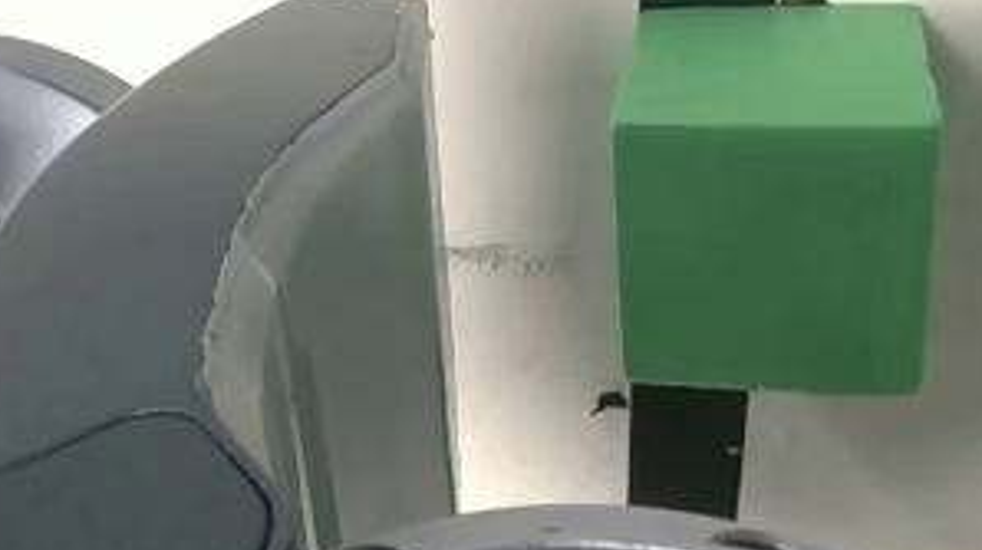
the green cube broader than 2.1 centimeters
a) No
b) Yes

b) Yes

